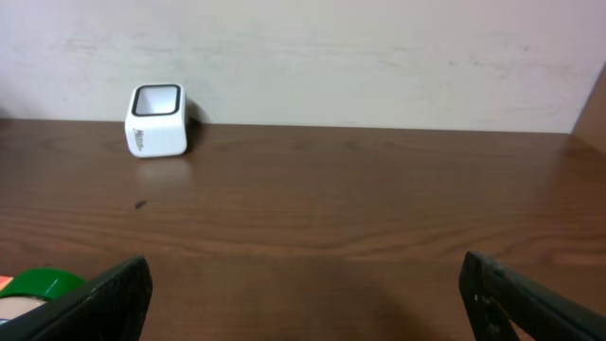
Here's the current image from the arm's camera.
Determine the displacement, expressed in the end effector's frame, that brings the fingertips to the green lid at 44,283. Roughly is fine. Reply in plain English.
In the end effector's own frame, reaching the green lid at 44,283 takes a move of 18 cm left, 9 cm down and 8 cm forward.
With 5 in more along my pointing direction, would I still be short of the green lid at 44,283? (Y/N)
N
